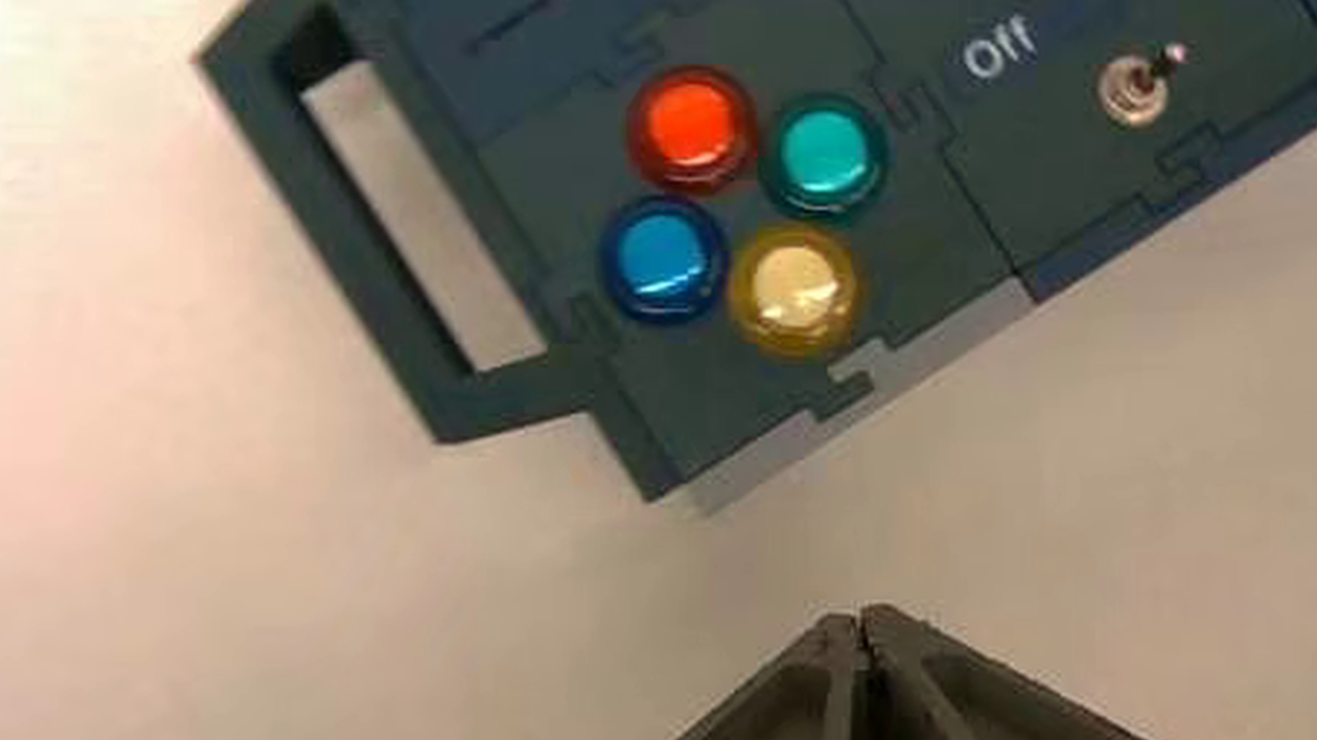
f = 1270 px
Query: Not the length, the width: how wide is the yellow button at <793, 278>? (in mm)
Result: 31 millimetres
Query: Not the length, the width: how wide is the red button at <692, 123>? (in mm)
Result: 30 millimetres
Query: What's the camera depth reading for the red button at <692, 123>? (in mm)
Result: 304 millimetres
Query: Find the real distance, not the image one, between the yellow button at <793, 278> and the red button at <692, 123>. (in mm)
Result: 45 millimetres
Query: Give the depth of the yellow button at <793, 278> relative to the camera. (in mm)
Result: 305 millimetres
